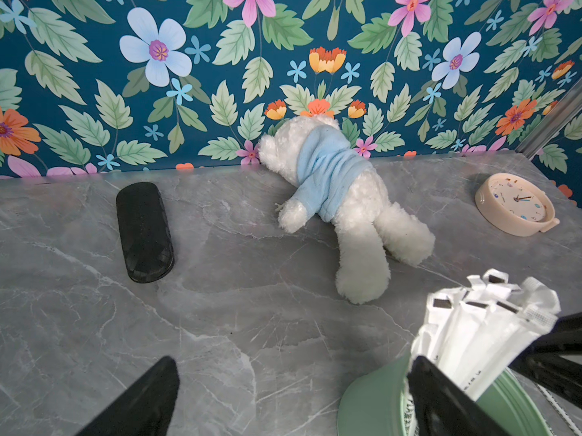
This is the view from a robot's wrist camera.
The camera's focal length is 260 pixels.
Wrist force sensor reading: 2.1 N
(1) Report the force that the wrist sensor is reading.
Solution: The wrist force sensor reads 2.1 N.
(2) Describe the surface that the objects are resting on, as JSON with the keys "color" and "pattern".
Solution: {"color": "grey", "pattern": "marbled"}
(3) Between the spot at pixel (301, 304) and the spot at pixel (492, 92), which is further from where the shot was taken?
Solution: spot at pixel (492, 92)
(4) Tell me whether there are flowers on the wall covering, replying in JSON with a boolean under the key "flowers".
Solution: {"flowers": true}
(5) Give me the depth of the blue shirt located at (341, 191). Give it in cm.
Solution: 36.3
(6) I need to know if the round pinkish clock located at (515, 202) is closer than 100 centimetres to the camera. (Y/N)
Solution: Y.
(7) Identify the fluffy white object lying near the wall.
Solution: It is a stuffed toy animal.
